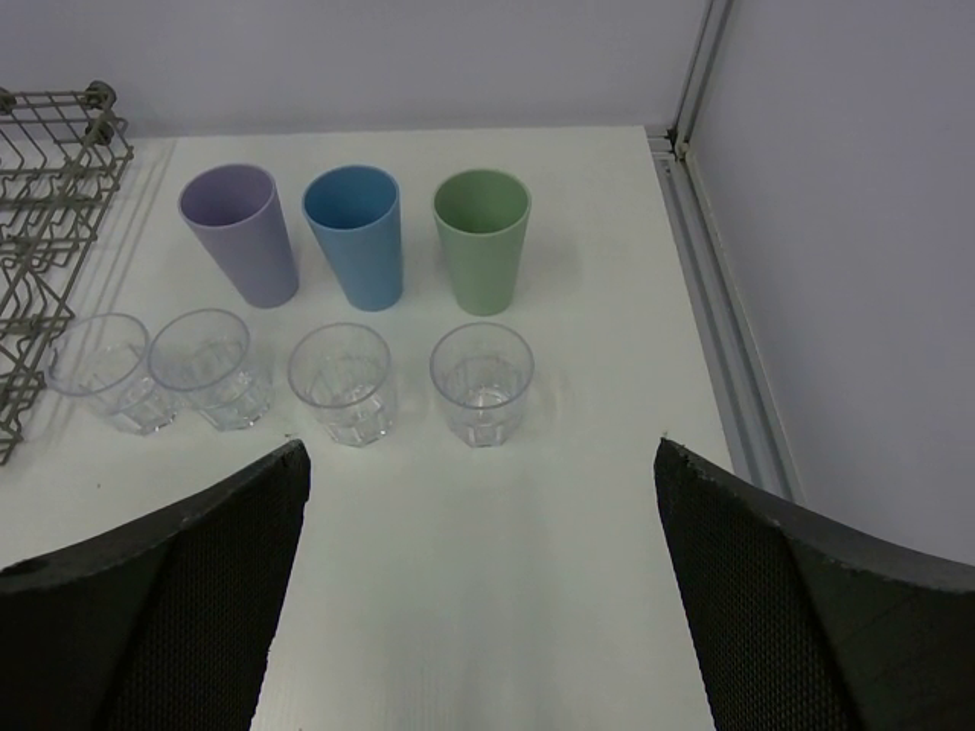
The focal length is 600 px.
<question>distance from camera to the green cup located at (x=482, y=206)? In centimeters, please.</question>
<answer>56.7</answer>
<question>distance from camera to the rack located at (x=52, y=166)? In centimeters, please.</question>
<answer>74.8</answer>
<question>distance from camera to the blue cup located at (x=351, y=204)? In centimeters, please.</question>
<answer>57.4</answer>
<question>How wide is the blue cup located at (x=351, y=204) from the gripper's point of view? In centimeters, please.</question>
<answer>7.1</answer>
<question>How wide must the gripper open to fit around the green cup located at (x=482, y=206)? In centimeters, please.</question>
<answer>7.3</answer>
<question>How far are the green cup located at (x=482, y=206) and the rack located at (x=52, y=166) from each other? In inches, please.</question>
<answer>23.0</answer>
